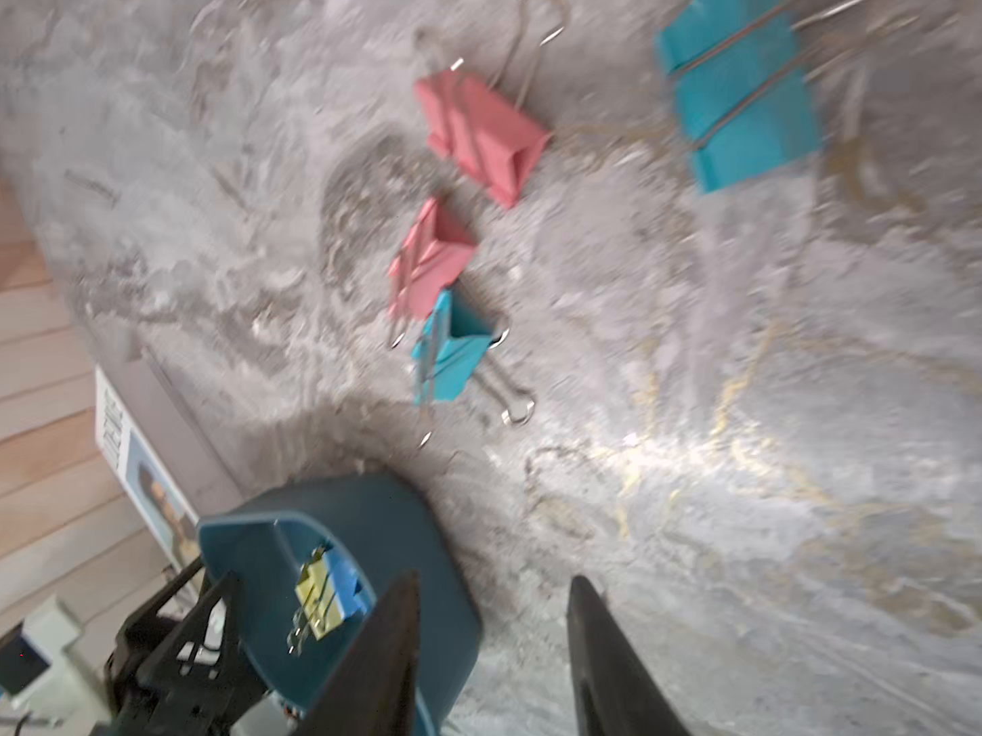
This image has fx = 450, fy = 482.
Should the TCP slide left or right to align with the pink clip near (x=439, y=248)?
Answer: left
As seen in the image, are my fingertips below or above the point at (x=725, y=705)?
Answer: above
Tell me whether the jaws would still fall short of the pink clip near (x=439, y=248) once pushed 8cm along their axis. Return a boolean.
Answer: true
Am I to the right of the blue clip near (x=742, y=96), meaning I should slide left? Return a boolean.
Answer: false
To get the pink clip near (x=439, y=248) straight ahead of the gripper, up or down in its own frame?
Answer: up
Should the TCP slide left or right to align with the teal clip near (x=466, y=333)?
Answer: left
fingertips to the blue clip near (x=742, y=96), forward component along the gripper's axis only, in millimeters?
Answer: 88mm
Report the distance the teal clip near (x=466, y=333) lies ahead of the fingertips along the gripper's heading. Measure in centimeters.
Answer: 14cm
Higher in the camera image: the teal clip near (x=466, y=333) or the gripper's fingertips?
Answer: the teal clip near (x=466, y=333)
